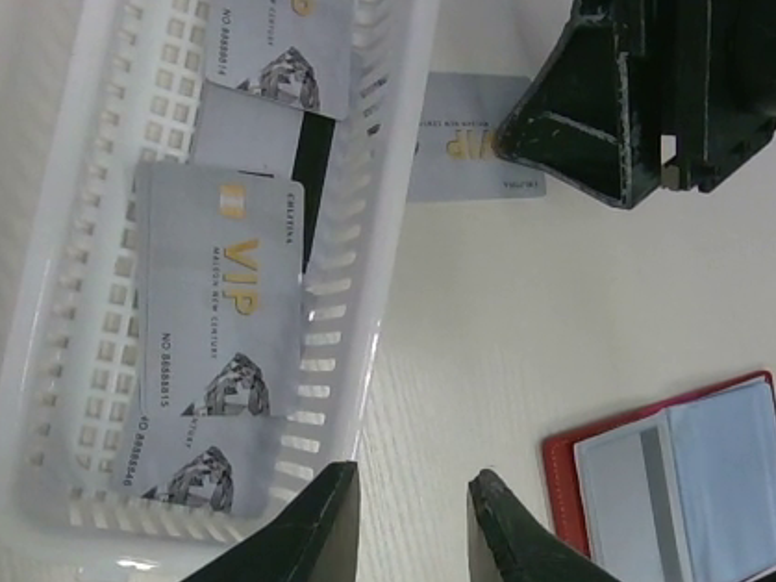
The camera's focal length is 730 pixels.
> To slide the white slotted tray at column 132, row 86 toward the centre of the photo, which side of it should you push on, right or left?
left
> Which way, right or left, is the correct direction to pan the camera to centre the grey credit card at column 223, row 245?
left
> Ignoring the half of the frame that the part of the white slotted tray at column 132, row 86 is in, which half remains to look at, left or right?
right
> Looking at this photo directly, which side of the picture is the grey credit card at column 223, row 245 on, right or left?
left
